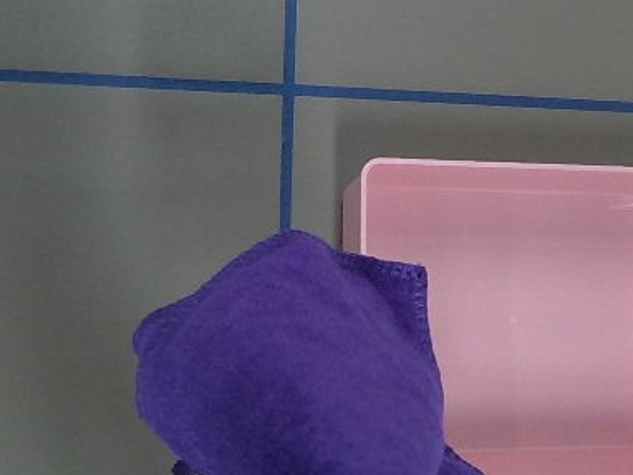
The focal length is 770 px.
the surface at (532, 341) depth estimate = 68.0 cm
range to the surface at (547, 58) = 69.7 cm
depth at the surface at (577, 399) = 68.6 cm
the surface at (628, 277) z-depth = 70.0 cm
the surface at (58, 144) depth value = 61.5 cm
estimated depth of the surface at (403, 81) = 67.1 cm
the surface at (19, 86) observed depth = 61.1 cm
